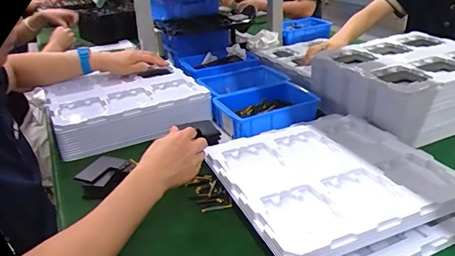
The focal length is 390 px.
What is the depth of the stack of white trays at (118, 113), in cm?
87.0
